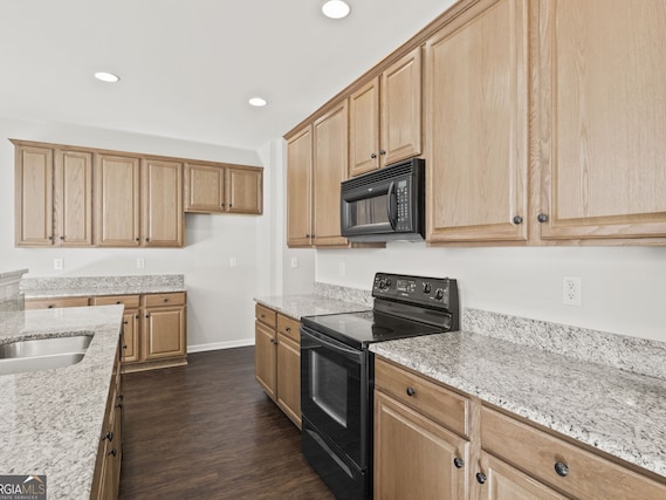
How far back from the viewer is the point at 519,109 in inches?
54.4

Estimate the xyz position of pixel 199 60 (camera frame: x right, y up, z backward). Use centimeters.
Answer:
(-93, 133, -264)

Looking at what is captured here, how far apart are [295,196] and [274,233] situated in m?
1.65

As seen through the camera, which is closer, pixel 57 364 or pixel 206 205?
pixel 57 364

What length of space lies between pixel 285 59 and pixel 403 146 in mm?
1221

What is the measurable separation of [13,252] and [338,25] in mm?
3968

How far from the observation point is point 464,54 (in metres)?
1.63

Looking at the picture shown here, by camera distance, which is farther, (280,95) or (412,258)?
(280,95)

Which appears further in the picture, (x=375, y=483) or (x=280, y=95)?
(x=280, y=95)

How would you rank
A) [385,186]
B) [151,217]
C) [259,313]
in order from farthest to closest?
[151,217], [259,313], [385,186]

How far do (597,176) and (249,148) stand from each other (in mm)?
4515

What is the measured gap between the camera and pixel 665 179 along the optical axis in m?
0.99

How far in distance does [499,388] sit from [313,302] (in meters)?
1.98

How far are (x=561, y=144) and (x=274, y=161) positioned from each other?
12.8 ft

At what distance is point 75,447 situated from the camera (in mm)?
780

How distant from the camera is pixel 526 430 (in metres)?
1.02

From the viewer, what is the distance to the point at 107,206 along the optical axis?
13.4ft

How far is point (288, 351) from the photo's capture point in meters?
2.63

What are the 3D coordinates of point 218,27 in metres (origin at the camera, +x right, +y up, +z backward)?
(-0.68, 1.33, -2.25)

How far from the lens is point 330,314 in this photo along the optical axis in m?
2.38

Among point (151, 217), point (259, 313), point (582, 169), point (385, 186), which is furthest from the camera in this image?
point (151, 217)

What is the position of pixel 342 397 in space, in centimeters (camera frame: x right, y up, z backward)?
(5, -74, -187)

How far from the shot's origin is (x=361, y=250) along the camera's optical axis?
2.94 metres
